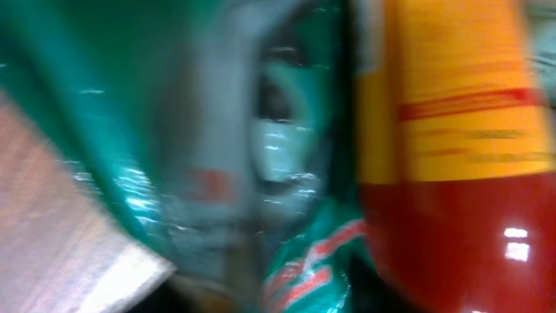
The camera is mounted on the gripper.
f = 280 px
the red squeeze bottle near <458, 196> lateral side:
right
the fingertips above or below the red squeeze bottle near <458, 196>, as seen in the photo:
below
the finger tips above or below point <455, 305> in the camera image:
above
